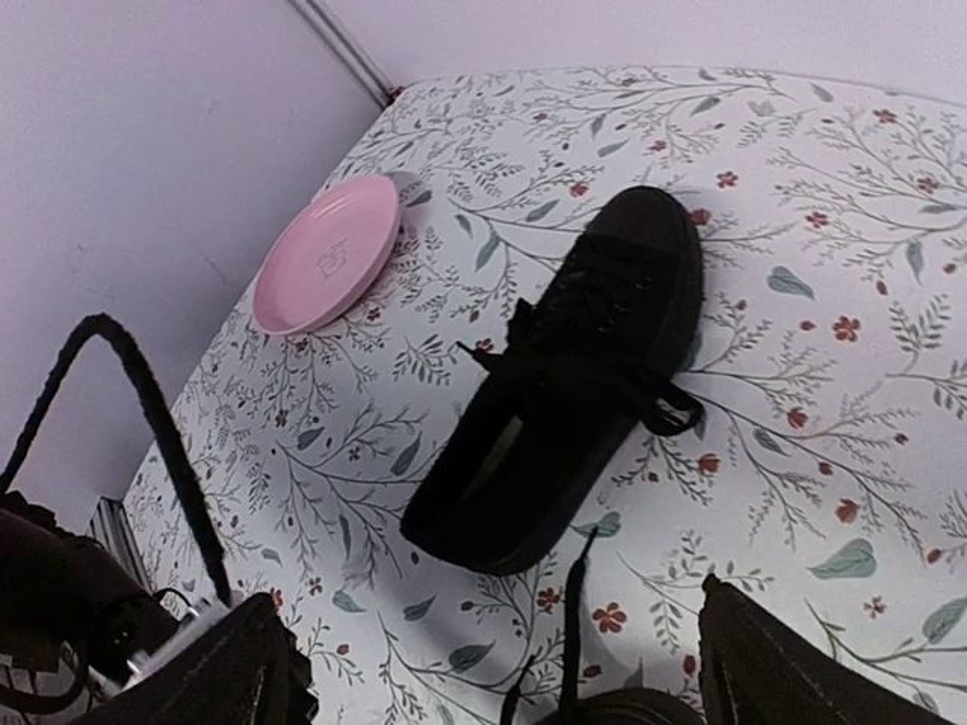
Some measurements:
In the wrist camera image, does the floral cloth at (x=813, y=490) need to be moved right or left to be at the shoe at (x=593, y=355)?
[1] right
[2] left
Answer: 2
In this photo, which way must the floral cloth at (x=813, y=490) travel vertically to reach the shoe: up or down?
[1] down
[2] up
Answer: 2
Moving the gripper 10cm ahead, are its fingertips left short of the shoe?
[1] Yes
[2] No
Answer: 1
